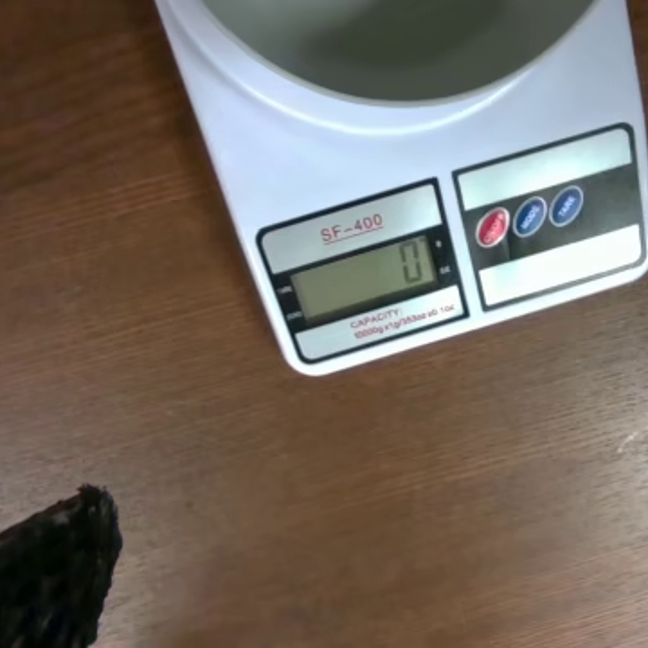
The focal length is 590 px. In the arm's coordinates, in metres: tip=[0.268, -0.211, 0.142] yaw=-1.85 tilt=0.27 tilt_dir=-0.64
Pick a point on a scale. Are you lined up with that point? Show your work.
Scale: at (582, 270)
Where the gripper would land: (367, 340)
Gap right in the picture ≈ 0.084 m
Gap up in the picture ≈ 0.027 m
Picture right, in the arm's axes = (cos(yaw), sin(yaw)) = (cos(-1.85), sin(-1.85)) = (-0.276, -0.961)
Picture up, in the arm's axes = (-sin(yaw), cos(yaw)) = (0.961, -0.276)
Move = gap right × picture right + gap up × picture up = 0.084 × (-0.276, -0.961) + 0.027 × (0.961, -0.276) = (0.003, -0.088) m
Goal = tip + move = (0.268, -0.211) + (0.003, -0.088) = (0.271, -0.299) m
Length of the move = √(0.003² + (-0.088)²) = 0.088 m
Lined up (within 0.02 m)? 0.088 ≥ 0.02, so no
